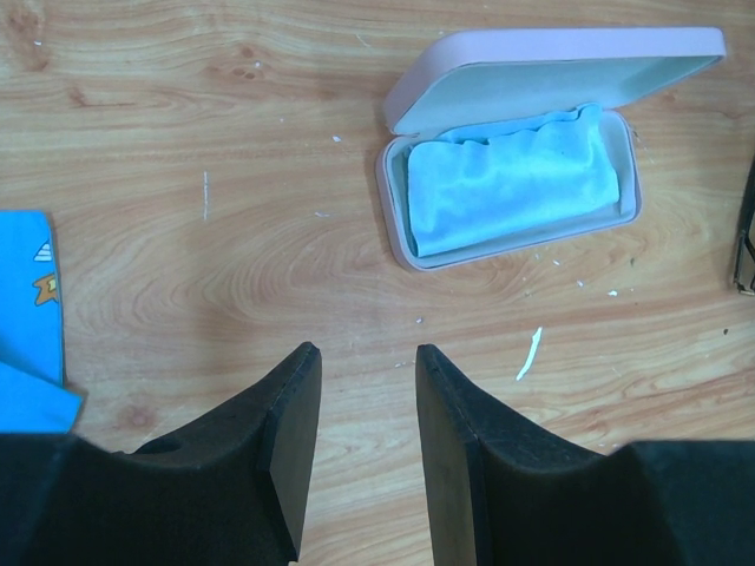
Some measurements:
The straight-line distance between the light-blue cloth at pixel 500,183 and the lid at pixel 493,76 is 2.9 in.
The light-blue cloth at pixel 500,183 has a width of 2.3 in.
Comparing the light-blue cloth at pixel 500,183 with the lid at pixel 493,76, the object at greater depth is the light-blue cloth.
